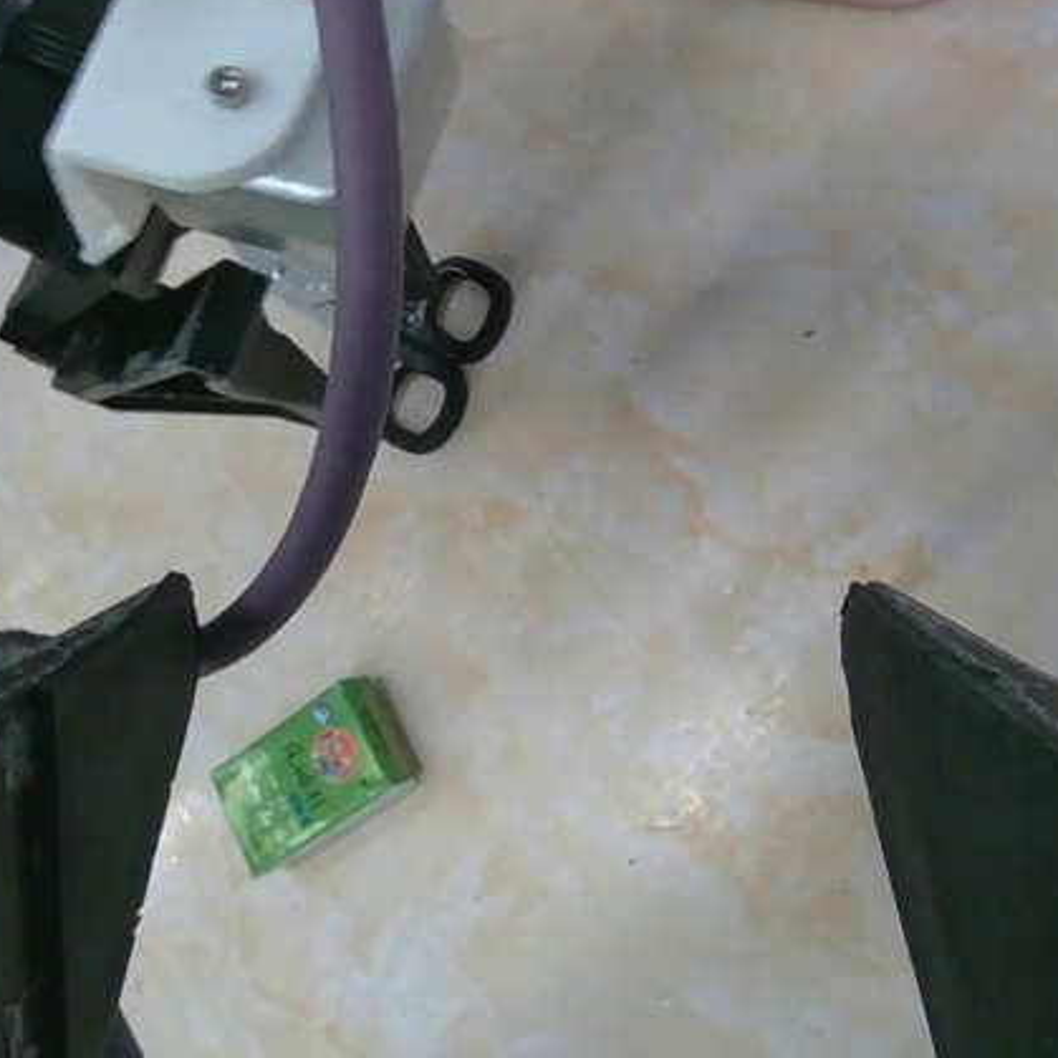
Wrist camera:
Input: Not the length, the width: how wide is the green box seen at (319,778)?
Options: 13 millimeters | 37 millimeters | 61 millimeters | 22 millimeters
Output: 37 millimeters
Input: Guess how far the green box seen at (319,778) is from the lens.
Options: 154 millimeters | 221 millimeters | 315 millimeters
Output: 315 millimeters
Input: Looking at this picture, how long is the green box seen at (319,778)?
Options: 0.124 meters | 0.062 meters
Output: 0.062 meters
